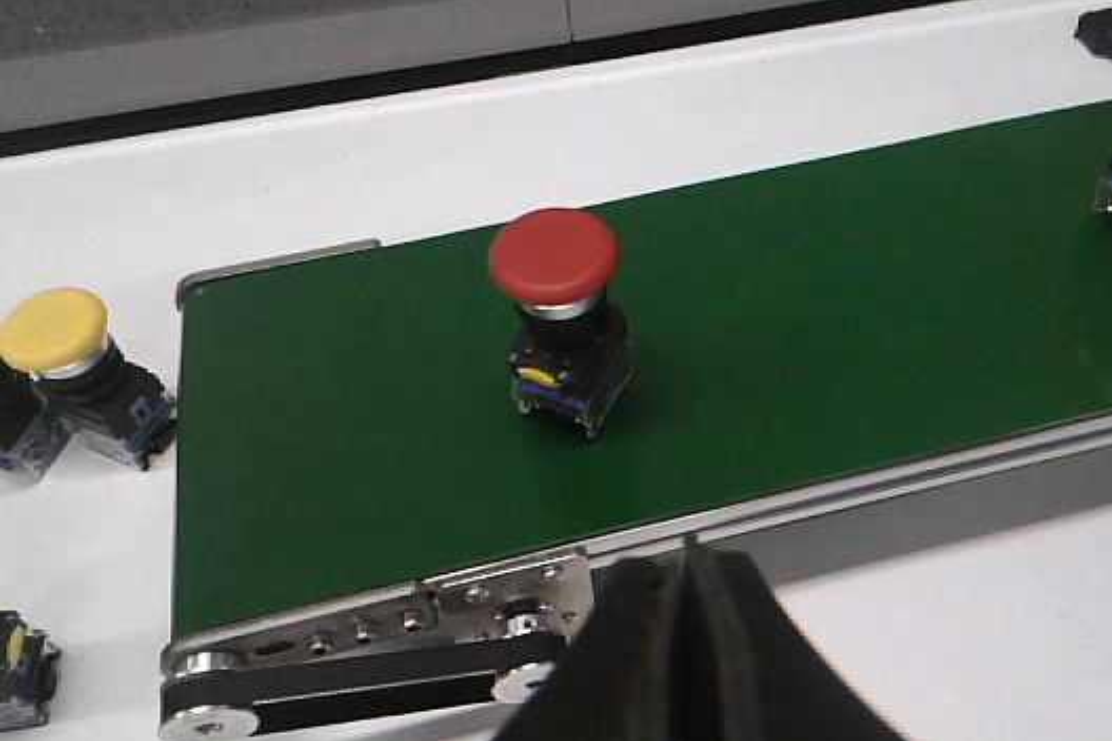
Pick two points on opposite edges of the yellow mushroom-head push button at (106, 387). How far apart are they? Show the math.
Physical size ~ 7.8 cm
Opposite edges: (25, 302), (165, 448)
Size in pixels = sqrt((165 - 25)**2 + (448 - 302)**2) = 202 px
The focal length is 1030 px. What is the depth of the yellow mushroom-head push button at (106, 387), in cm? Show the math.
Distance = focal length * physical size / size in pixels = 1030 * 7.8 / 202 = 39.8 cm
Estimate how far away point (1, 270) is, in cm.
49.9
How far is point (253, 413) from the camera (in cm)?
36.3
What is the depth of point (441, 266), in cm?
40.1
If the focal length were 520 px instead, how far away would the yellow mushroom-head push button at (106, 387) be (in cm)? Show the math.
Distance = focal length * physical size / size in pixels = 520 * 7.8 / 202 = 20.1 cm
